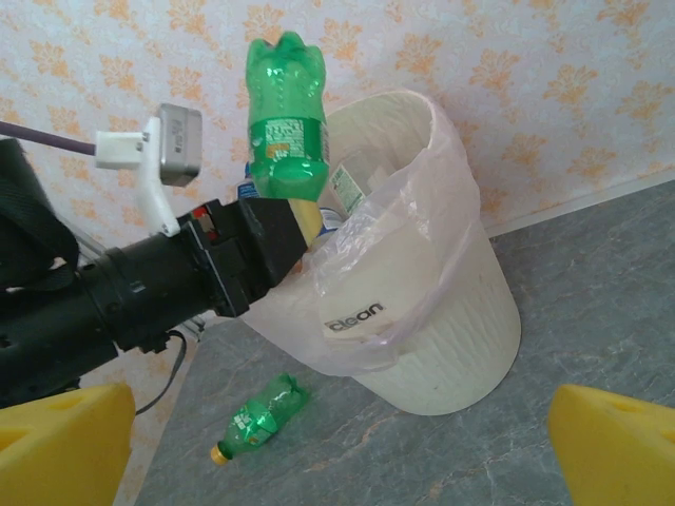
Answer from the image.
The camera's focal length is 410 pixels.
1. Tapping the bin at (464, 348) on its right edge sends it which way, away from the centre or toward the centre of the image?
toward the centre
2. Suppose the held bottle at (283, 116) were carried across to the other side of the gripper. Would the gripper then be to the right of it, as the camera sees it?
no
